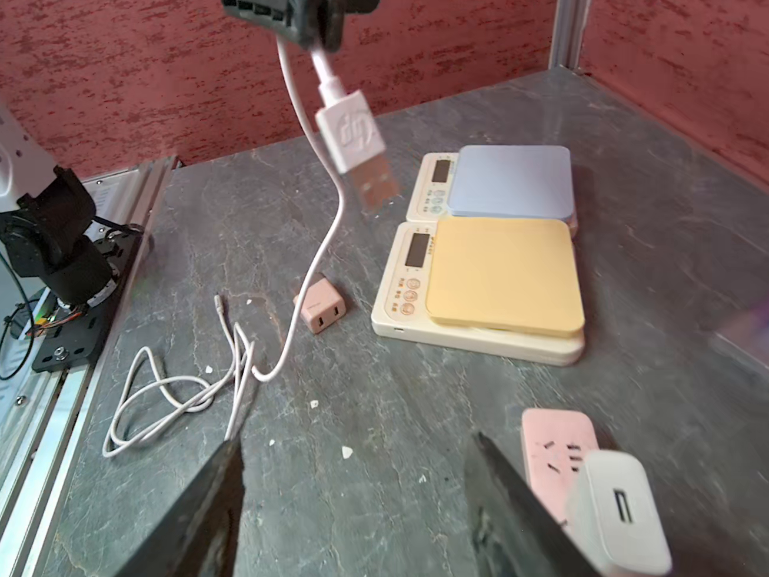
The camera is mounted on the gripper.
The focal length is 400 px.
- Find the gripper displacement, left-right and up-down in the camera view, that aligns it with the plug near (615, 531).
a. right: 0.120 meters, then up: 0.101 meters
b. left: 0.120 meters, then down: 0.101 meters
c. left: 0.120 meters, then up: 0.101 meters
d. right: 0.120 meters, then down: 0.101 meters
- d
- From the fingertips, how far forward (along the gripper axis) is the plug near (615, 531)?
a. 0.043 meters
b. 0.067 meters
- a
